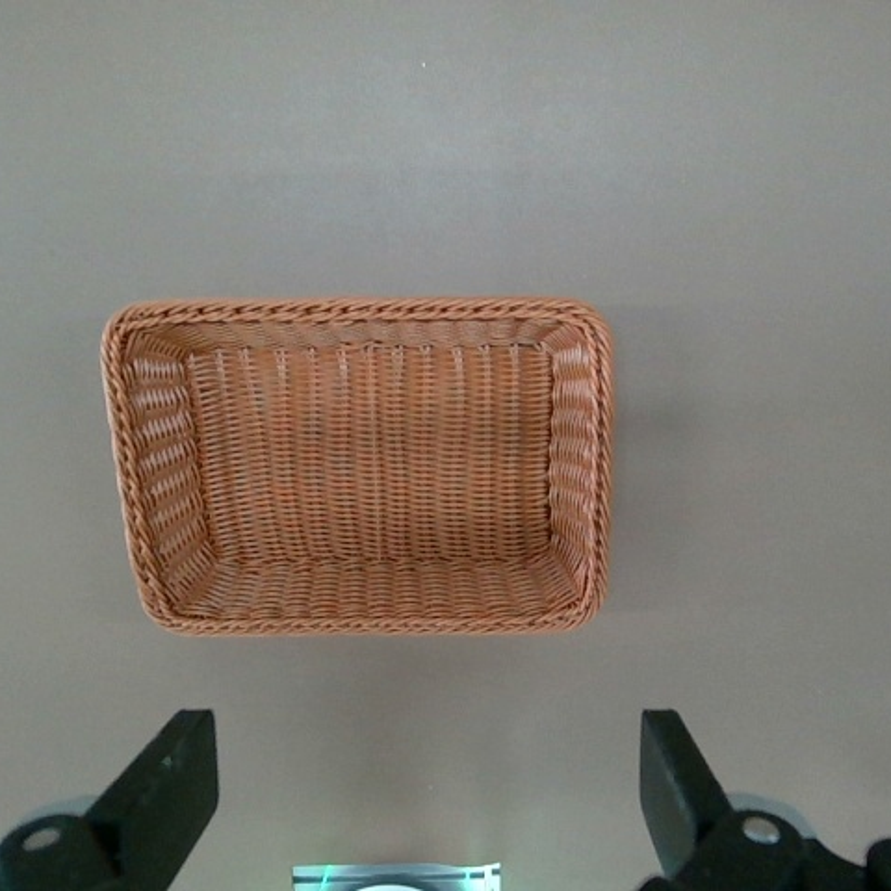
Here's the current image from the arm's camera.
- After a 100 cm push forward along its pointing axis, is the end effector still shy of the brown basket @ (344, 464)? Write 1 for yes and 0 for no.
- 0
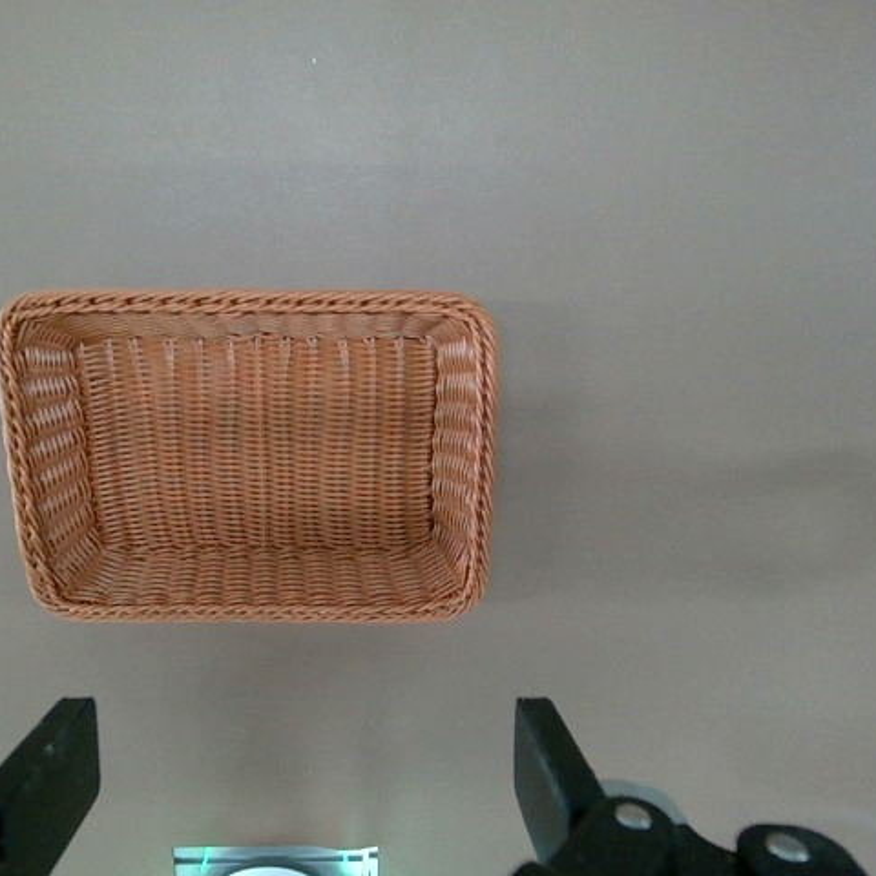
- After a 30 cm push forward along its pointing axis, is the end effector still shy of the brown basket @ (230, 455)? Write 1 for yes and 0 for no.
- 1
